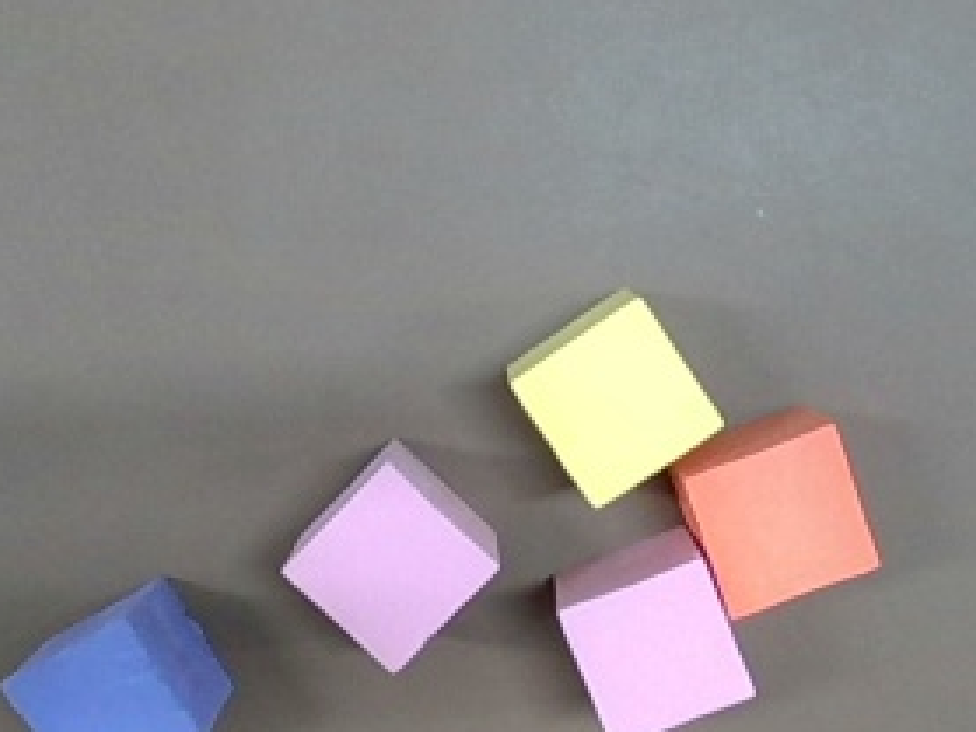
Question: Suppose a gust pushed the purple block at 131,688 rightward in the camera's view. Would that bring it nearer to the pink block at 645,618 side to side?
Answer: yes

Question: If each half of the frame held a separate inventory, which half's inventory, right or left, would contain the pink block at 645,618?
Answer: right

